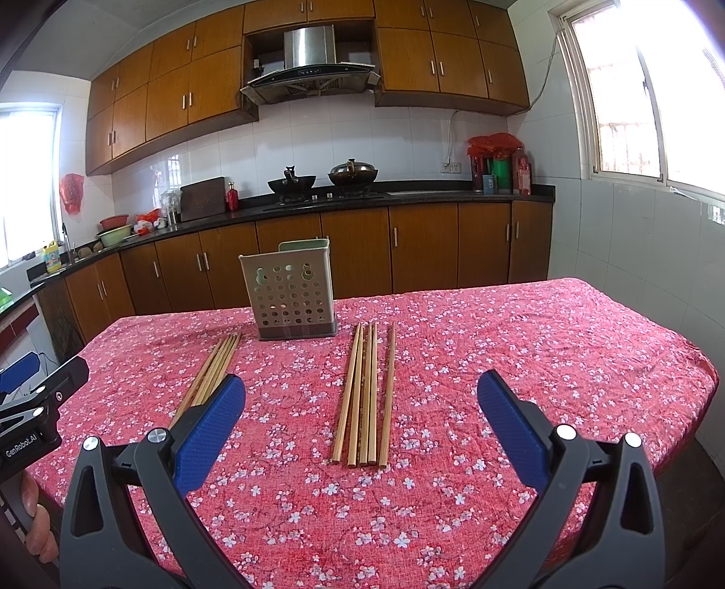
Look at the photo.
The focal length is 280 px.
Q: I'd like the distance from the camera to pixel (380, 81). Report lengths in feet.
A: 4.7
Q: Tell me which of pixel (493, 126) and pixel (242, 354) sits nearer to the lens.
A: pixel (242, 354)
Q: Estimate the distance from the camera to pixel (406, 214). Report lengths in feet.
A: 5.0
Q: What's the camera depth reading for pixel (311, 66)? Report lengths in feet.
A: 4.1
